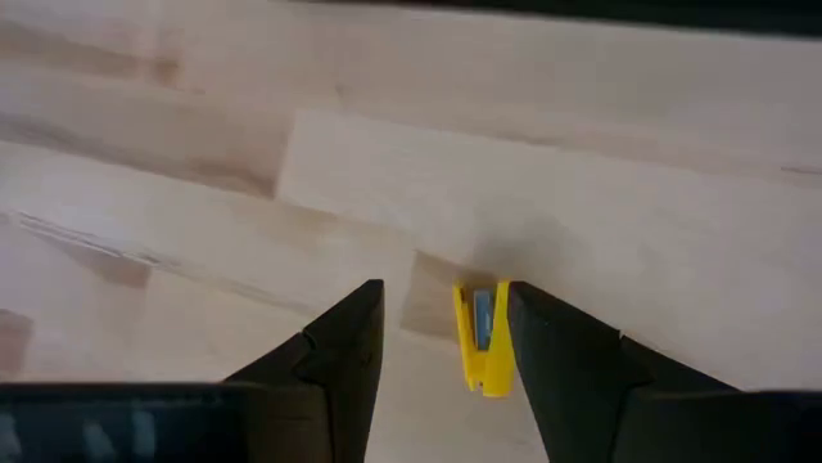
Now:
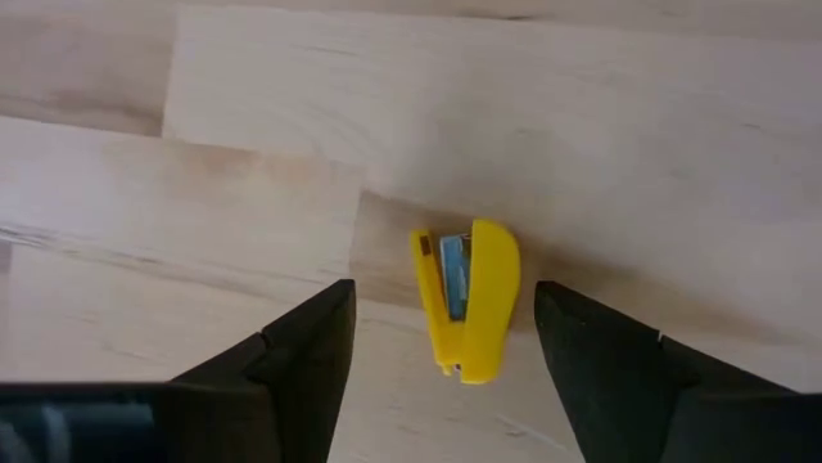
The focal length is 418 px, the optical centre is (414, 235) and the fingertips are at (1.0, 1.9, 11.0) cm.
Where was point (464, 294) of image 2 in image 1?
[488, 332]
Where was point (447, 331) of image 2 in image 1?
[475, 357]
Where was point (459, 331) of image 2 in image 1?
[483, 358]
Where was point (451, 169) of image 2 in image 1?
[485, 242]
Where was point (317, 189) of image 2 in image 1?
[385, 248]
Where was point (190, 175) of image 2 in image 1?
[291, 229]
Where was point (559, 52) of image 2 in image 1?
[568, 168]
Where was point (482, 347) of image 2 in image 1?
[499, 371]
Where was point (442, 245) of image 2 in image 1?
[475, 296]
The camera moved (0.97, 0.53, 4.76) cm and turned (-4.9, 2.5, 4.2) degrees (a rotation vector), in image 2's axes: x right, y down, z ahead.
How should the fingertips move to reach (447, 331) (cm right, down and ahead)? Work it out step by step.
Match in image 1: (475, 357)
Lens distortion: small
With the camera's turn undone = (475, 357) rotated by (4.9, -2.5, -4.2) degrees = (463, 315)
Parallax in x = 463 - 447 = 16 px
Pixels from centre = 463 - 414 = 49 px
Depth = (focal length × move right - pixels from centre × move ahead) / parallax = (418 × 0.97 - 49 × 4.76) / 16 = (405.46 - 233.24) / 16 = 172.22 / 16 = 10.8 cm
Right of the camera = (x - centre x) × depth / focal length = (447 - 414) × 10.8 / 418 = 0.9 cm
Down from the camera = (y - centre y) × depth / focal length = (331 - 235) × 10.8 / 418 = 2.5 cm
Offset = (right, down, depth) - fingertips = (0.9, 2.5, 10.8) - (1.0, 1.9, 11.0) = (-0.1, 0.6, -0.2) cm
Would the fingertips close on that exact spot? yes
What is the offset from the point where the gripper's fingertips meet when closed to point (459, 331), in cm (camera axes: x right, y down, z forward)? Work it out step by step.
Match in image 1: (483, 358)
Lens distortion: small
With the camera's turn undone = (483, 358) rotated by (4.9, -2.5, -4.2) degrees = (470, 315)
Parallax in y = 315 - 331 = -16 px
Pixels from centre = 315 - 235 = 80 px
Depth = (focal length × move down - pixels from centre × move ahead) / parallax = (418 × 0.53 - 80 × 4.76) / (-16) = (221.54 - 380.8) / (-16) = -159.26 / (-16) = 10.0 cm
Right of the camera = (x - centre x) × depth / focal length = (459 - 414) × 10.0 / 418 = 1.1 cm
Down from the camera = (y - centre y) × depth / focal length = (331 - 235) × 10.0 / 418 = 2.3 cm
Offset = (right, down, depth) - fingertips = (1.1, 2.3, 10.0) - (1.0, 1.9, 11.0) = (0.1, 0.4, -1.0) cm
Would the fingertips close on that exact spot? yes
